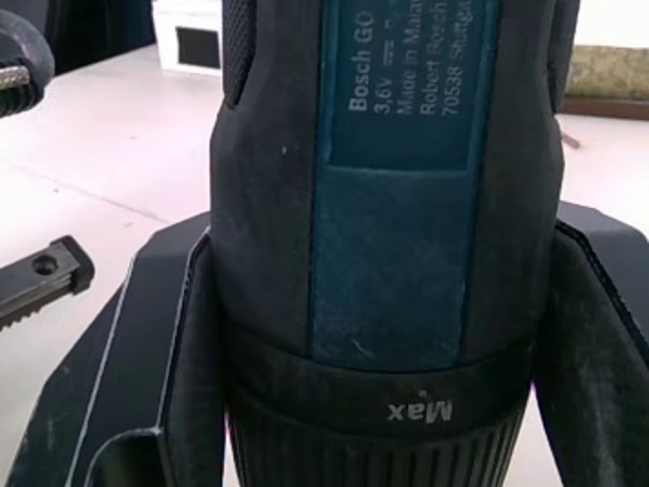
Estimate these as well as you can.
Operator: Distance between the spot at pixel (x=515, y=371) and the spot at pixel (x=443, y=77) please
Report lengths in meters. Digits only.
Robot: 0.033
Operator: Distance of the spot at pixel (x=155, y=309) from the lens (meters)? Digits only.
Robot: 0.069
Operator: What's the depth of the spot at pixel (x=376, y=455) in this frame (meters)? Digits only.
Robot: 0.076
Operator: Please estimate how far the spot at pixel (x=155, y=309) lies from the spot at pixel (x=232, y=393). Report lengths in meters. Digits only.
Robot: 0.018
Operator: The spot at pixel (x=515, y=371) or the spot at pixel (x=618, y=82), farther from camera?
Robot: spot at pixel (x=618, y=82)
Operator: Between the spot at pixel (x=376, y=455) and the spot at pixel (x=618, y=82), what's the distance (meters)? Digits only.
Robot: 0.529
Operator: Determine whether the spot at pixel (x=443, y=77) is positioned at a distance of less than 0.031 metres from the camera. (yes/no)
Robot: No
Operator: Give the depth of the spot at pixel (x=232, y=393) relative to the camera. Report lengths in meters. Digits only.
Robot: 0.082
